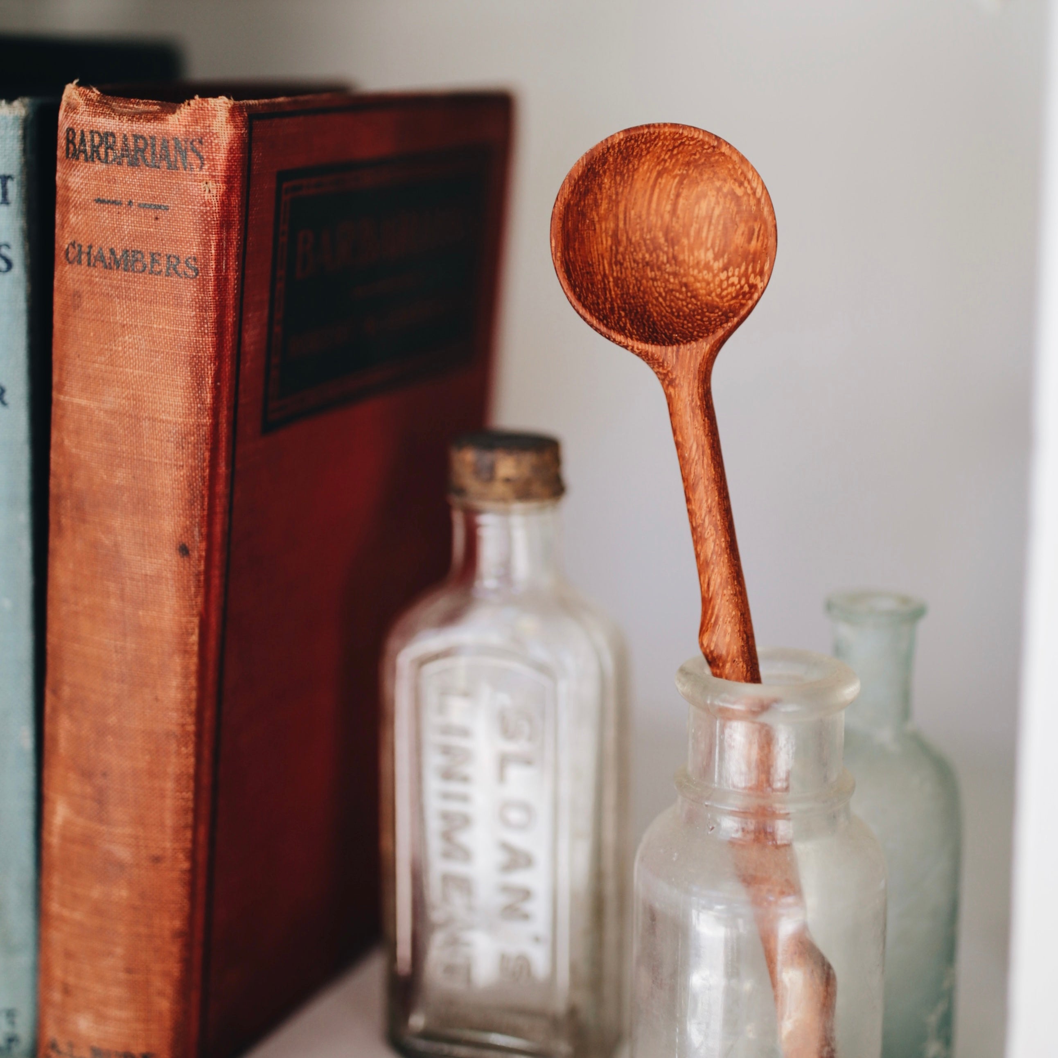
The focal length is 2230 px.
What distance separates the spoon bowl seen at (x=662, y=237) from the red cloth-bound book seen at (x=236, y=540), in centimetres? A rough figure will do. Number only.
10
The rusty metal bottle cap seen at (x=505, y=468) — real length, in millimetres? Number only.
22
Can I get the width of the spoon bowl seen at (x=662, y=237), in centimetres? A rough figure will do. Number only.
4
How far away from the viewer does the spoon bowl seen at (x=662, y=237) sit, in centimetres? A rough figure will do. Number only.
39
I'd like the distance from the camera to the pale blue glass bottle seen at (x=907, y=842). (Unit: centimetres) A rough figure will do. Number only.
44
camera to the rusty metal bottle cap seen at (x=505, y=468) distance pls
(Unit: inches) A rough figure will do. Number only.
17
